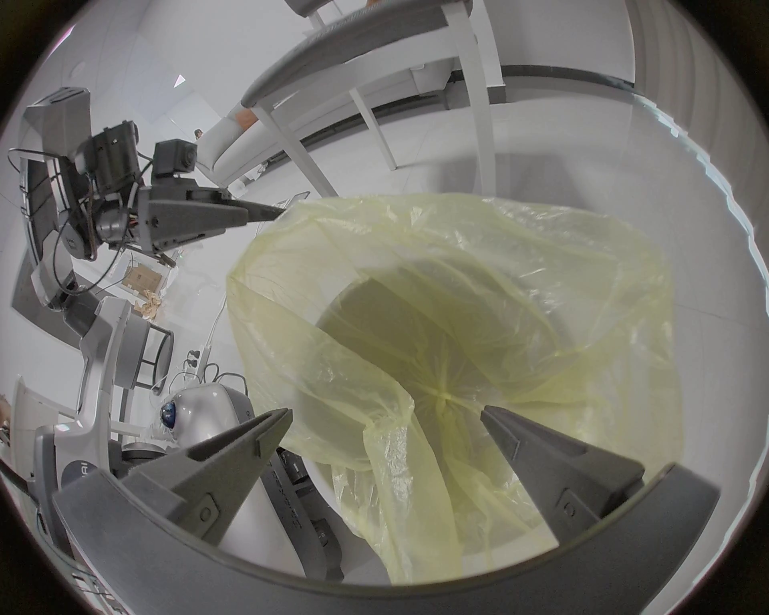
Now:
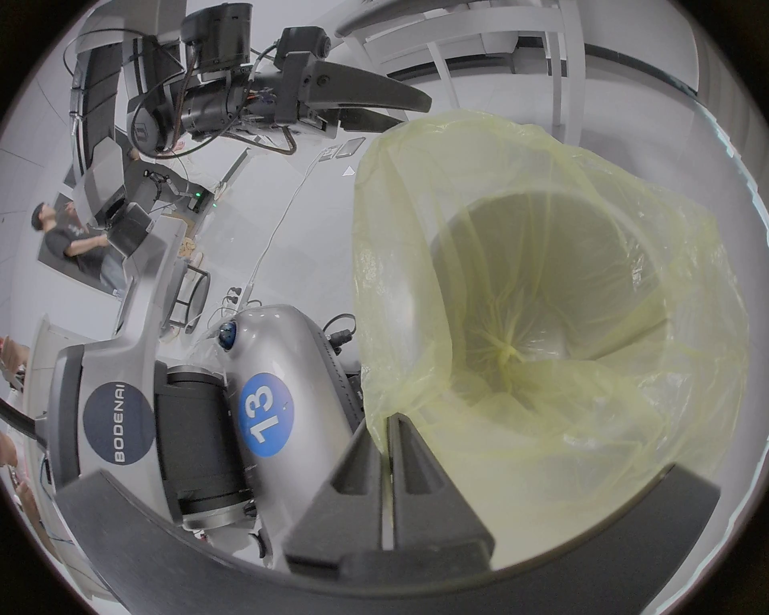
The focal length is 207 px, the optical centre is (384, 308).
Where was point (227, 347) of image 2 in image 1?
[170, 426]
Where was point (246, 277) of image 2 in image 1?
[204, 339]
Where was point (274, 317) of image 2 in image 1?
[211, 395]
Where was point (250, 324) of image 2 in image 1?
[187, 404]
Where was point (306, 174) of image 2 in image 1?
[258, 229]
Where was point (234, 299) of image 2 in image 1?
[194, 362]
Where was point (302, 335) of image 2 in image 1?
[229, 415]
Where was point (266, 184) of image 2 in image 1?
[223, 239]
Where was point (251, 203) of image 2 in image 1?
[210, 259]
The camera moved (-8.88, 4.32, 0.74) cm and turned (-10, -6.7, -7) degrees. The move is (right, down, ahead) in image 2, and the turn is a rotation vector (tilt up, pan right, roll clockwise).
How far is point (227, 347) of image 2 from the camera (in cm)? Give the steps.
In image 1: (170, 426)
Lens distortion: too large to triangulate
Depth by eye ≈ 25.7 cm
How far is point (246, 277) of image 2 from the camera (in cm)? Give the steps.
In image 1: (204, 339)
Lens distortion: too large to triangulate
Depth by eye ≈ 86.3 cm
